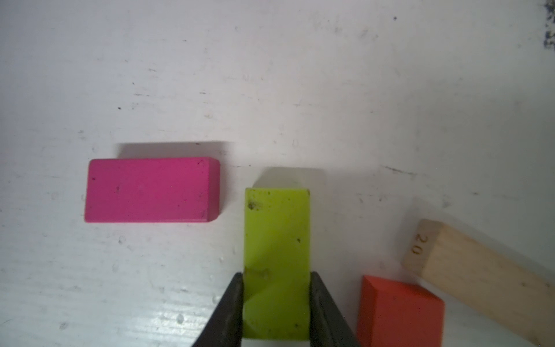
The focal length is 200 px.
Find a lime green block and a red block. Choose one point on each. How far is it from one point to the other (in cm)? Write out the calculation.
Lime green block: at (276, 240), depth ≈ 8.6 cm
Red block: at (399, 312), depth ≈ 8.2 cm
Gap across the image ≈ 5.9 cm
Depth gap = 8.6 − 8.2 = 0.4 cm
Distance = √(gap across the image² + depth gap²) = √(5.9² + 0.4²) = 5.9 cm
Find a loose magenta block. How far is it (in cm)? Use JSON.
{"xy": [150, 189], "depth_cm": 9.1}
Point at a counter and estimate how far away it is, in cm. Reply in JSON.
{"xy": [270, 90], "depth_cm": 10.7}
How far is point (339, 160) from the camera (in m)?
0.103
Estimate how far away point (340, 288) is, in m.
0.098
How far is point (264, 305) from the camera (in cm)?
8.3
